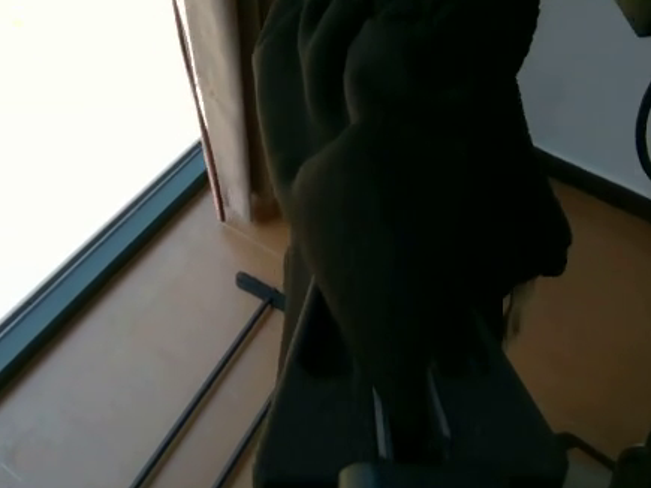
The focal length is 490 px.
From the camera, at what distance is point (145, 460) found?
1054 millimetres

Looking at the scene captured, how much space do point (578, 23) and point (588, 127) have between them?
320 millimetres

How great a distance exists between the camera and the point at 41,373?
3.658ft

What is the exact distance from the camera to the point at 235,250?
1.388 m

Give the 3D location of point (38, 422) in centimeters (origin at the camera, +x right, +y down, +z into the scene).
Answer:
(-61.9, 38.6, 105.7)

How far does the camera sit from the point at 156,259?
1.324m

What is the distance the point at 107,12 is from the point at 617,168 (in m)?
1.477

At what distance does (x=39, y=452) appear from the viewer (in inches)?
40.44

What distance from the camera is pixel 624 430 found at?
1104 millimetres

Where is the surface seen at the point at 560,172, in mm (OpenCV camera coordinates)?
(759, -230, 1551)

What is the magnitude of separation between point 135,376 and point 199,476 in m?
0.276

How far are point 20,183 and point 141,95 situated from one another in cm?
37.1

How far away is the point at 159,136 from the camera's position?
140.8cm

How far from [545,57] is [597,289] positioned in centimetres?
71.1

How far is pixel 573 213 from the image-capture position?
147.2 centimetres

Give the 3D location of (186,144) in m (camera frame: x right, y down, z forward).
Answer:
(-0.428, -0.306, 1.518)

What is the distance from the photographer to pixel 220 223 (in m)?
1.426

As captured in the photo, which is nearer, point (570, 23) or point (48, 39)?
point (48, 39)

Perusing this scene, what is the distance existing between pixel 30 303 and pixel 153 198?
1.360ft

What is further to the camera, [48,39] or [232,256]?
[232,256]
